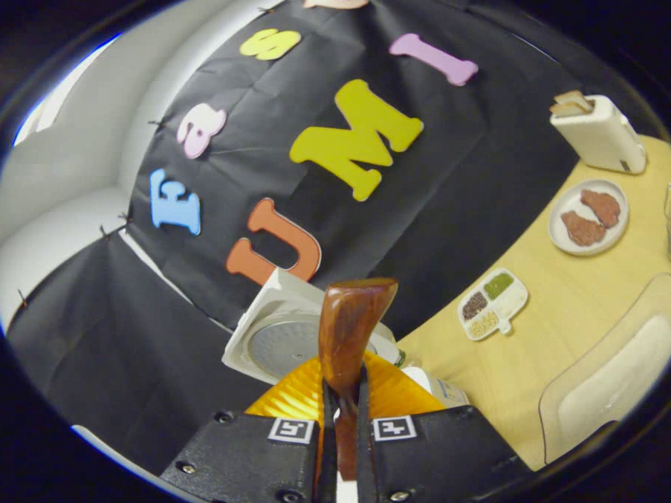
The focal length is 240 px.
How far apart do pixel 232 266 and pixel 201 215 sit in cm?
24.5

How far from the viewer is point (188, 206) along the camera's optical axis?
2.527 ft

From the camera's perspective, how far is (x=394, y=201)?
0.70 meters

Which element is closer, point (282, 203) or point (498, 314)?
point (498, 314)

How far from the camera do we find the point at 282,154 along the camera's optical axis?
0.67m

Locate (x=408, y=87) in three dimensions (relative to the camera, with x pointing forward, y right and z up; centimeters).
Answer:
(54.1, 22.0, 57.9)

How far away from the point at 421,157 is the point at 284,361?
0.69 metres

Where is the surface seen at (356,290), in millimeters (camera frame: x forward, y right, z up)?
(89, 8, -17)

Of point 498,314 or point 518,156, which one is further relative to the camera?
point 518,156

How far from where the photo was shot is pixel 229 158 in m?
0.69

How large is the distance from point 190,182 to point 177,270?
0.42 metres

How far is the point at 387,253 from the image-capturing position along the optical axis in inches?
29.21

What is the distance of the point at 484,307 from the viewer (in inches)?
17.63

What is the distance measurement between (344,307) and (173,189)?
98.9 centimetres

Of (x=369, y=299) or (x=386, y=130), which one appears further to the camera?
(x=386, y=130)

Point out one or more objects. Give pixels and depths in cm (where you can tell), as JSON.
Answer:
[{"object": "toaster", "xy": [597, 132]}, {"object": "cooker lid", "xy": [276, 341], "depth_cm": 28.5}, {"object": "divided dish", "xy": [492, 303], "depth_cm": 43.2}, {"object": "counter", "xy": [574, 302]}, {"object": "plate", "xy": [586, 217]}, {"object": "spoon", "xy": [347, 338], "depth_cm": 9.0}]

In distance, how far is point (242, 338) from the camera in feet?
0.94

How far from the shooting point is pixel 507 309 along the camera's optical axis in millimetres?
378
